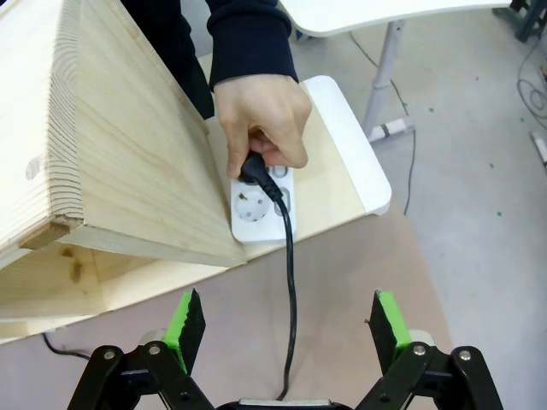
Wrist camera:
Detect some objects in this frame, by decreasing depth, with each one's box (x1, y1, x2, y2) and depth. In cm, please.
1. white power strip: [231, 166, 297, 244]; 32.8 cm
2. wooden box: [0, 0, 391, 341]; 12.3 cm

